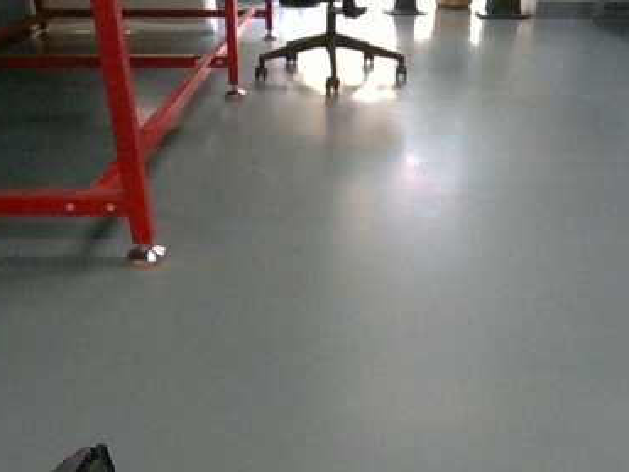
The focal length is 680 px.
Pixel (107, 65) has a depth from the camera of 4 ft.
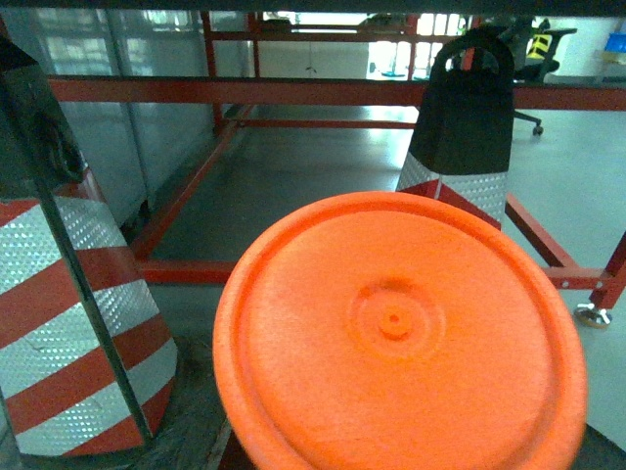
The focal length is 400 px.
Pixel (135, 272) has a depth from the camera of 2 ft.
